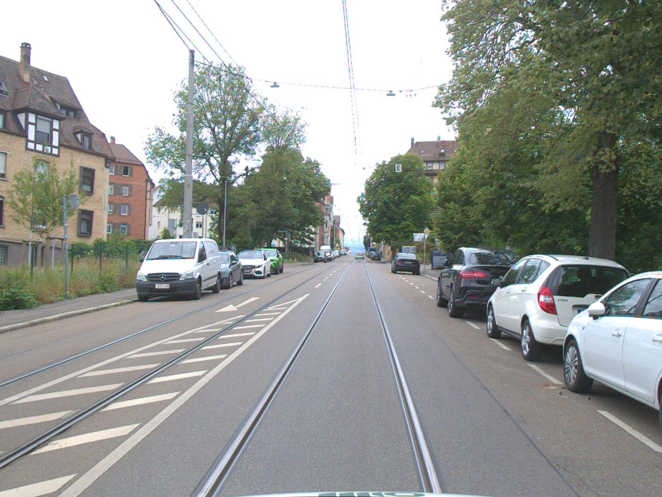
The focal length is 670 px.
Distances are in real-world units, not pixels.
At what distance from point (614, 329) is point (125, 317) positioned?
36.0ft

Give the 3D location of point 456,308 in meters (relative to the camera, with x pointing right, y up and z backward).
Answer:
(3.04, -1.38, -16.13)

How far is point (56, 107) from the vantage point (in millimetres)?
53862

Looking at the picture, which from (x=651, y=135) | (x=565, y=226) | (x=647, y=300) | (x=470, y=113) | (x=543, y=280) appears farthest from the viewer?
(x=565, y=226)

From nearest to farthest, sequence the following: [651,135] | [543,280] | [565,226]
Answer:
[543,280] < [651,135] < [565,226]

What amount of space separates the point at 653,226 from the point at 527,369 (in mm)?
19959

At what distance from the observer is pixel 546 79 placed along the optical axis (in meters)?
12.6

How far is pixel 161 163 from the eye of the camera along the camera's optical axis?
7445cm

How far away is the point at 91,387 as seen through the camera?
744 cm

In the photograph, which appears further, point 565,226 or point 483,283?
point 565,226

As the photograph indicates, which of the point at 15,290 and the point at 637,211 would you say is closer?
the point at 15,290

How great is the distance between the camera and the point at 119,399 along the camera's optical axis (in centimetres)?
684

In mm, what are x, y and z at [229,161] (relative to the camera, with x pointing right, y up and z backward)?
(-10311, 8439, -68209)

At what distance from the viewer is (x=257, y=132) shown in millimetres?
69382

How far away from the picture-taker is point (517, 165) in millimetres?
30595

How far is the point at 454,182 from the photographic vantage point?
44649mm

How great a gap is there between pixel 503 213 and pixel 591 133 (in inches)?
450

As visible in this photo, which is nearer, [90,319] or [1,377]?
[1,377]

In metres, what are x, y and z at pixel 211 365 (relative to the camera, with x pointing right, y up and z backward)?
(-1.56, -1.45, -8.74)

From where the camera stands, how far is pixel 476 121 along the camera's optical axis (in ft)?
57.6

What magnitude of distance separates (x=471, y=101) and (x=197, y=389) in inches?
502

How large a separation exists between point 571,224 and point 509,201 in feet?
16.0

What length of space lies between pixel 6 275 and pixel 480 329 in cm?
1193
